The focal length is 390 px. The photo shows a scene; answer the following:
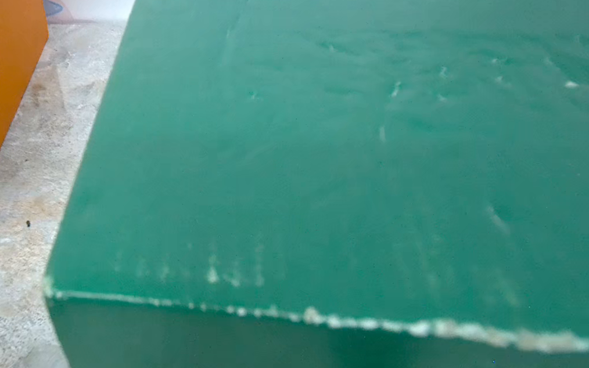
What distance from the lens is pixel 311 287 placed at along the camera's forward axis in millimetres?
73

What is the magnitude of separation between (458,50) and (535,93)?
0.079 feet

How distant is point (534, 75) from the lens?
14.1 centimetres

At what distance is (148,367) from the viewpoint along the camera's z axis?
3.07 inches

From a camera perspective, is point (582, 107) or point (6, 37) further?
point (6, 37)

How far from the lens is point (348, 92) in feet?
0.386

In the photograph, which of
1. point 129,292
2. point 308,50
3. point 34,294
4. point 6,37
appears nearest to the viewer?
point 129,292

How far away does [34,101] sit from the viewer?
25.3 centimetres

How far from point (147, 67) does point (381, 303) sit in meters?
0.082

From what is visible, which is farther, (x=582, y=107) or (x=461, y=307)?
(x=582, y=107)

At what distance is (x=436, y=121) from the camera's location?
0.116 meters

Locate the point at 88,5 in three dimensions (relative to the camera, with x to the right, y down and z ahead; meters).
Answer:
(-0.208, -0.172, 0.368)

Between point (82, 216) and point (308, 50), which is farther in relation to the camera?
point (308, 50)

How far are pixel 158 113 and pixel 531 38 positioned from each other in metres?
0.124

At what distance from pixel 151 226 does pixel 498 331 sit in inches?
2.43

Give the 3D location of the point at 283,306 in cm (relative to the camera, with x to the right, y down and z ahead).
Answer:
(-0.2, 2.0, 6.9)

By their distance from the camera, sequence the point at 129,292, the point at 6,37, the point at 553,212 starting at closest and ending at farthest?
the point at 129,292 → the point at 553,212 → the point at 6,37

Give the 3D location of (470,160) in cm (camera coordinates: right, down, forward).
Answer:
(3.8, -0.5, 10.8)

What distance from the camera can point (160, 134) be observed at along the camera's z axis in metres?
0.090

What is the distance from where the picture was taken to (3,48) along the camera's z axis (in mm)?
217

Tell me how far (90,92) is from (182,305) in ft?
0.867

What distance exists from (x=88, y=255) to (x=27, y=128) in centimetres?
22.8

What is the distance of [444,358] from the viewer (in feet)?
0.261
